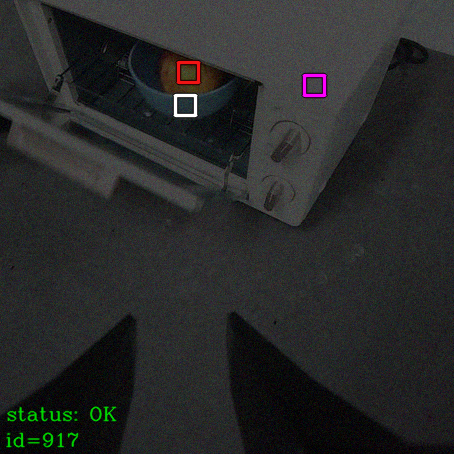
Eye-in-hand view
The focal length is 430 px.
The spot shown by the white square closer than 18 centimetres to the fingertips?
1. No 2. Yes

1

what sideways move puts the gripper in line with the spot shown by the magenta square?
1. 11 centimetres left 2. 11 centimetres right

2

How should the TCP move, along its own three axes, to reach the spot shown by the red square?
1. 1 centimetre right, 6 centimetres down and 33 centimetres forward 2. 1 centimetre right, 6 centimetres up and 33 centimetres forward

2

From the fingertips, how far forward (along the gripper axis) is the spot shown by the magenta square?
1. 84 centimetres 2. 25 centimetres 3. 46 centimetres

2

